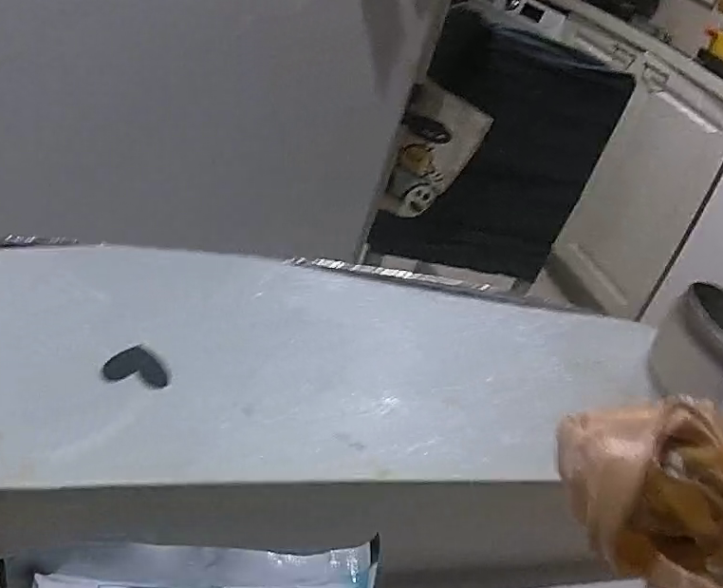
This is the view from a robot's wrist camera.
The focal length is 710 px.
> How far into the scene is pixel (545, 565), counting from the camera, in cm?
~25.9 cm.
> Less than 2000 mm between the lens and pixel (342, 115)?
Yes.
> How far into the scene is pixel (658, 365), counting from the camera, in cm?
~43.4 cm.
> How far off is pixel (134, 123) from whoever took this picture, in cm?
~92.0 cm.
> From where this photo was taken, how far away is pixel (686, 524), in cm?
~13.8 cm.
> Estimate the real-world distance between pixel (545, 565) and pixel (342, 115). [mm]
~841 mm.
